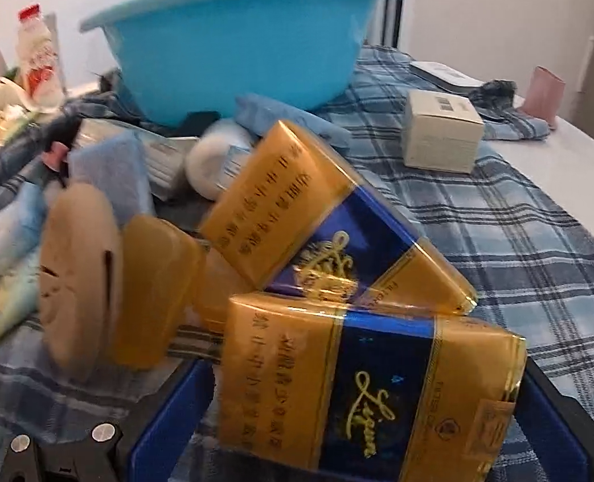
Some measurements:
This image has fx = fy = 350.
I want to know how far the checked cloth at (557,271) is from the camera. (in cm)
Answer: I'd estimate 15.5 centimetres.
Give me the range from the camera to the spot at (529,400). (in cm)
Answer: Estimated at 7.3 centimetres.
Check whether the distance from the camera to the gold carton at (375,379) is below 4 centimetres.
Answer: Nope
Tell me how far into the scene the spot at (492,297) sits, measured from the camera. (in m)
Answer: It's 0.148 metres away.
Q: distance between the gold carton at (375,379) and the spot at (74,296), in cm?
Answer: Approximately 10.7 centimetres.
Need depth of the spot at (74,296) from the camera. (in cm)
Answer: Around 10.9 centimetres.
